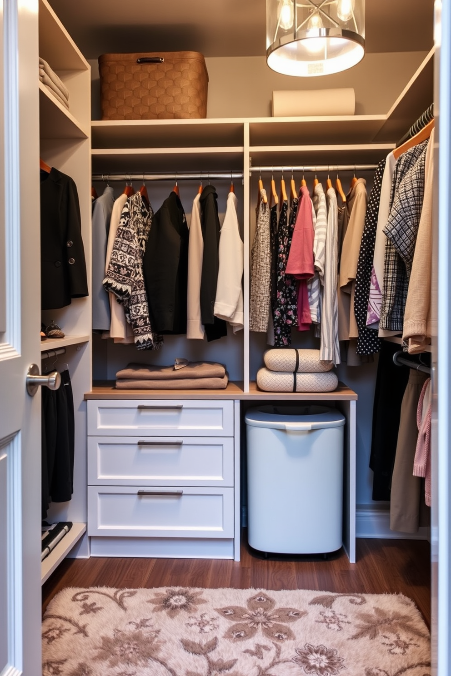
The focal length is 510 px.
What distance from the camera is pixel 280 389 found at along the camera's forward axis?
2344 millimetres

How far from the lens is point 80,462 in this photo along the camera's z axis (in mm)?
2326

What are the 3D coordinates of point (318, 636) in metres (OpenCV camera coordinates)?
(0.32, 1.02, 1.73)

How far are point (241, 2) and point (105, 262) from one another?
1.30 metres

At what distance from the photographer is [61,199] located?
2.10 m

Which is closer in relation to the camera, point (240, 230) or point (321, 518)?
point (321, 518)

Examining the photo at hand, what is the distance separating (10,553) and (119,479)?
129 centimetres

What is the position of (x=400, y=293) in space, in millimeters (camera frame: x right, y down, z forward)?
(606, -154, 1768)

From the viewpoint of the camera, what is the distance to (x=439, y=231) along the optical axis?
2.59 feet

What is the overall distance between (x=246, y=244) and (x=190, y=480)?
1.10m

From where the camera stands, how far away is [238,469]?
2312mm

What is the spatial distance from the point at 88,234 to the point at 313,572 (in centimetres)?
180

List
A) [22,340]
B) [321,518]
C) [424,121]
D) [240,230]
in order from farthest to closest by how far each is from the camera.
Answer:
1. [240,230]
2. [321,518]
3. [424,121]
4. [22,340]

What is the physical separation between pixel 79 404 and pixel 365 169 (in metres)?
1.77

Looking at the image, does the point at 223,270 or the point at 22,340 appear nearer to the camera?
the point at 22,340

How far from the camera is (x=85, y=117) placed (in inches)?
90.5

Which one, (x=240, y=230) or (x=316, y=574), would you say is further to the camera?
(x=240, y=230)

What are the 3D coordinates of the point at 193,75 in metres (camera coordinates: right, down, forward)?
(-0.15, -1.22, 2.37)

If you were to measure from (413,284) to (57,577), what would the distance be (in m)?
1.85

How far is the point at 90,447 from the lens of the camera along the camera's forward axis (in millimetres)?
2322

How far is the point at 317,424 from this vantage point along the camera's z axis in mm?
2258

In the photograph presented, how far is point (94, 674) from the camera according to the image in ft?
5.10

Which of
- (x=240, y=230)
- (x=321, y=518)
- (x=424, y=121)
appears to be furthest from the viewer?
(x=240, y=230)
